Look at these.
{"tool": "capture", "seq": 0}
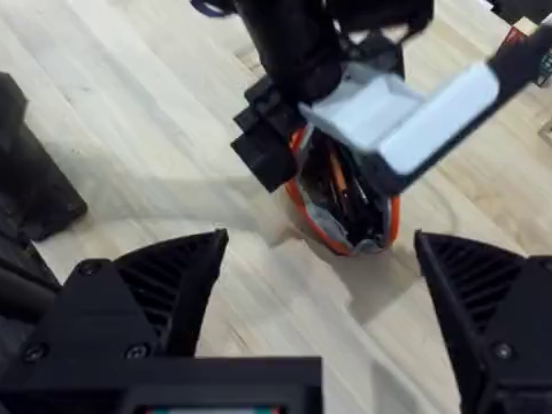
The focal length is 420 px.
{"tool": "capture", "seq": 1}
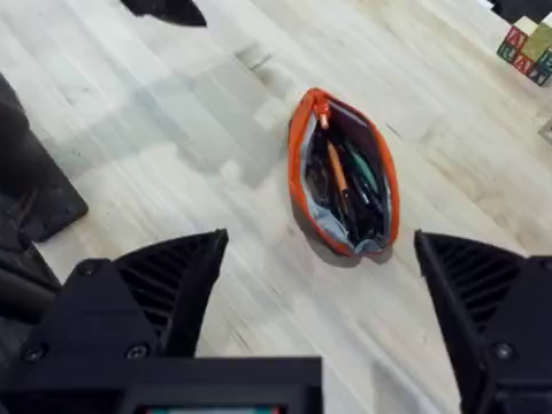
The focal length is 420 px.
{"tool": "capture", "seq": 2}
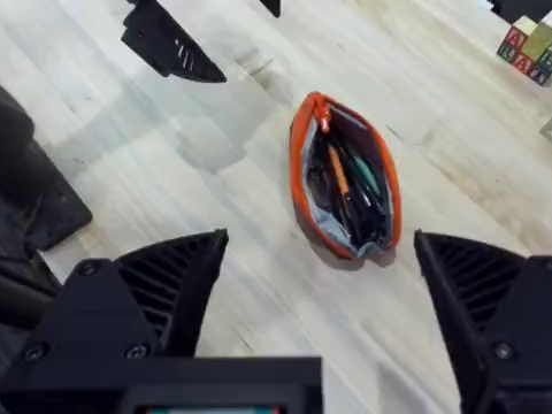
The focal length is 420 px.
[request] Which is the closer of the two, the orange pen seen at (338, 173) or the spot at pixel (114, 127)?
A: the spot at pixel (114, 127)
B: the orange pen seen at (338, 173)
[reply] B
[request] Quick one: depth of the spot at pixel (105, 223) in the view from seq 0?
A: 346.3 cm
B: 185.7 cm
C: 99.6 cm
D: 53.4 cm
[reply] D
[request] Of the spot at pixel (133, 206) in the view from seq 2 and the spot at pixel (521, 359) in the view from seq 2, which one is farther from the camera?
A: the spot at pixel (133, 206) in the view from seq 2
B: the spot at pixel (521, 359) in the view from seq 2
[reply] A
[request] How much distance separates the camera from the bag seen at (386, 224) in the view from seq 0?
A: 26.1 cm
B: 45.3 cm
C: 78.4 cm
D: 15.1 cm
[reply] B
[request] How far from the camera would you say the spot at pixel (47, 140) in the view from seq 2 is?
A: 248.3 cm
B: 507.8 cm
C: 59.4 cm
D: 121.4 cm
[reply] C
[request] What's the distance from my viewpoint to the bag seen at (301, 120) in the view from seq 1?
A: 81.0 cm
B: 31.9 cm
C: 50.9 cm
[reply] C
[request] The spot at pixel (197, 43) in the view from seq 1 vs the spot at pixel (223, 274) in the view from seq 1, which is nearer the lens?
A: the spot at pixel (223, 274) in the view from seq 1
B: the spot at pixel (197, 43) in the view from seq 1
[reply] A
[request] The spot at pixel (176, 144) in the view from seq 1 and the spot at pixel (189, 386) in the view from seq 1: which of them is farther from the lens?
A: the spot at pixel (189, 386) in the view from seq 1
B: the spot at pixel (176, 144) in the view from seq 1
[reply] B
